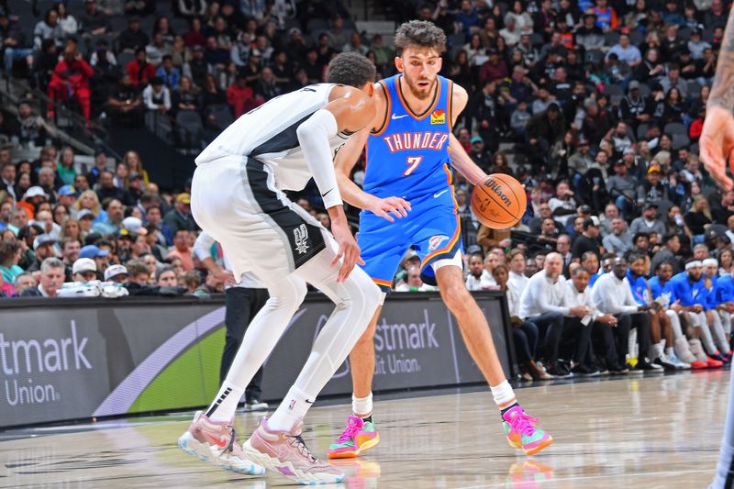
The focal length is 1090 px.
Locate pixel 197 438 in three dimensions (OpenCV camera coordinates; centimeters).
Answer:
(-76, 87, 492)

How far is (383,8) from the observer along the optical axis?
2462cm

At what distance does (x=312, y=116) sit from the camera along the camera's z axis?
4918 millimetres

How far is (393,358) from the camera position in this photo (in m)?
11.6

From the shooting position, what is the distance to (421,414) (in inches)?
329

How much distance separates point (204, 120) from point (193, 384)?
877cm

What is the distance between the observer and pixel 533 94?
21172mm

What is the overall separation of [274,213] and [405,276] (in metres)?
8.56

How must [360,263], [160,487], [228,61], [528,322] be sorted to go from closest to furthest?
[160,487], [360,263], [528,322], [228,61]

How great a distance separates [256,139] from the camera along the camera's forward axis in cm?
506

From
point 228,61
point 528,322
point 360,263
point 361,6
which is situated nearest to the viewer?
point 360,263

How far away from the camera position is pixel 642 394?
9398 millimetres

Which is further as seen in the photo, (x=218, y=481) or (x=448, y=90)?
(x=448, y=90)

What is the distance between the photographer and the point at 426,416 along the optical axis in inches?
321

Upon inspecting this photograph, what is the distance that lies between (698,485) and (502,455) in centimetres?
152

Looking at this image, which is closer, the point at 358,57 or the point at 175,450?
the point at 358,57

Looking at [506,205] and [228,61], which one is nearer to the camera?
[506,205]

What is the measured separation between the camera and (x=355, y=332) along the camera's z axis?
5.04 meters

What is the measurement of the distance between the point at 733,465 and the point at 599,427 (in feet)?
12.0

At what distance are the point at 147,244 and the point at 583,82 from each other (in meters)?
12.0

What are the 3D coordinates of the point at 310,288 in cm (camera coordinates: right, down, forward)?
(-62, 48, 1194)

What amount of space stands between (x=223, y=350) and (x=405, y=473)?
5274 millimetres

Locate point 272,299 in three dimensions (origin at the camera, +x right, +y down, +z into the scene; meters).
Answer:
(-0.44, 0.25, 5.06)
